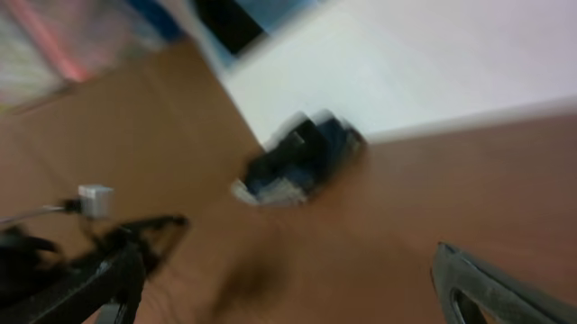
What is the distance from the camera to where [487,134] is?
1.744 ft

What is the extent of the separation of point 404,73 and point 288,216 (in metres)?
0.397

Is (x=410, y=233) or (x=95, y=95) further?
(x=95, y=95)

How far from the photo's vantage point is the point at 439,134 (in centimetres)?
63.3

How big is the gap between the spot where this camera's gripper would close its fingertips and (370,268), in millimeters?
339

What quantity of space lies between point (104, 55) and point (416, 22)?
0.920m

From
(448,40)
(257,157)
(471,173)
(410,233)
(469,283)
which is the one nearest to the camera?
(469,283)

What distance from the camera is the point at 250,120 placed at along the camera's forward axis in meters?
1.158

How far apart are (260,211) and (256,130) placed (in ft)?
1.554

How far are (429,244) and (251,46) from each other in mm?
755

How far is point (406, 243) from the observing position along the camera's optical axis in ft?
1.313

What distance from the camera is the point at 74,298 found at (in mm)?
66

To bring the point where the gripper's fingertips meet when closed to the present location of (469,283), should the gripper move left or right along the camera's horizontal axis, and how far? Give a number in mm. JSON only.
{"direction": "right", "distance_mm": 48}

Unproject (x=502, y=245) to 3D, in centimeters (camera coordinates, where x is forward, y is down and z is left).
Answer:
(32.2, 9.4, -24.1)

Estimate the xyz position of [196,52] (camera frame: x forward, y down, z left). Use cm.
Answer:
(110.0, -40.8, 33.6)

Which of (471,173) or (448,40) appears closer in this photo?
(471,173)

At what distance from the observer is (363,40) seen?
640 millimetres

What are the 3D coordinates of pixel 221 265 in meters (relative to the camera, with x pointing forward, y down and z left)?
(0.618, 0.222, 0.137)

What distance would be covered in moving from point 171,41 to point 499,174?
106.3 cm

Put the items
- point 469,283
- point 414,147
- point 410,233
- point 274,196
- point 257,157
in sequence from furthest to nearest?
point 257,157 > point 274,196 > point 414,147 > point 410,233 > point 469,283

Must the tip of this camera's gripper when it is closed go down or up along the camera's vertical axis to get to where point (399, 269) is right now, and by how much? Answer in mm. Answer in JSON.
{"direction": "down", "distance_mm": 103}

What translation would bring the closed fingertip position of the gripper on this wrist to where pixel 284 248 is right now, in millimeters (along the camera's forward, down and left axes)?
(454, 131, 3)

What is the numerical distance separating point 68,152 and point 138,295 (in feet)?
3.173

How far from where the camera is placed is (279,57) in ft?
2.794

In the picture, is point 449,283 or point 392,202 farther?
point 392,202

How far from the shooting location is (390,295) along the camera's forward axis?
13.33 inches

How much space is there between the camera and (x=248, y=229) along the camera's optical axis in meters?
0.706
